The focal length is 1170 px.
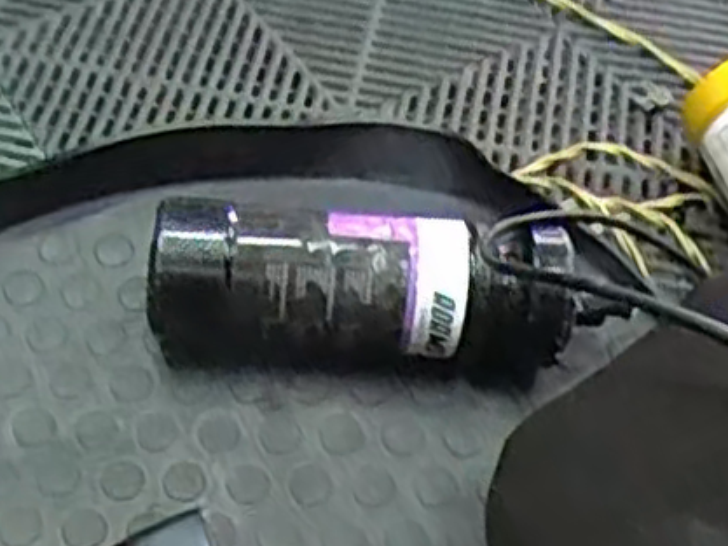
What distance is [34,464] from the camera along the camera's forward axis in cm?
63.0

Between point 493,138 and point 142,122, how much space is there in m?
0.24

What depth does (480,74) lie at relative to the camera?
841 millimetres

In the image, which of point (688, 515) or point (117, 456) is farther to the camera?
point (117, 456)

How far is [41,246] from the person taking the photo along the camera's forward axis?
2.280 feet

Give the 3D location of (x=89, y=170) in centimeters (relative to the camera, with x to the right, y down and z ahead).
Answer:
(-16.5, -6.2, 69.3)

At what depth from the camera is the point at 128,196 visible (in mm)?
713

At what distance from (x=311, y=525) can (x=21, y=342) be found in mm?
201

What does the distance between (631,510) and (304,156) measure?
31.3cm

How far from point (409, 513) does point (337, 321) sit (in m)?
0.11

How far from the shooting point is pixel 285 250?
24.98 inches

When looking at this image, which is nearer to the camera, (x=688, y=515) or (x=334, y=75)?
(x=688, y=515)

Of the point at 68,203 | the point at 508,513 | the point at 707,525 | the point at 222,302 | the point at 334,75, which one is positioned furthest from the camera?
the point at 334,75

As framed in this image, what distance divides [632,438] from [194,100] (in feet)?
1.36

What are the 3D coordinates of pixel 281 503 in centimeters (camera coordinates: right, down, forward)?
(-4.5, 12.6, 63.3)

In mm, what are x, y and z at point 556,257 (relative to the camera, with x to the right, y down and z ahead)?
(108, -9, 666)

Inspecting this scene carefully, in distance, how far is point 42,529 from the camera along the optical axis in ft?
1.98

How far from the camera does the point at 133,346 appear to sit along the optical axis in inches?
26.56

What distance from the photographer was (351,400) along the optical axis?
0.66m

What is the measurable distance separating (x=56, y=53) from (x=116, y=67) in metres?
0.05

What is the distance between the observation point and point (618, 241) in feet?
2.42

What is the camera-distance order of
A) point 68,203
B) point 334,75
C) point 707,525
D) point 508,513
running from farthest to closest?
point 334,75
point 68,203
point 508,513
point 707,525
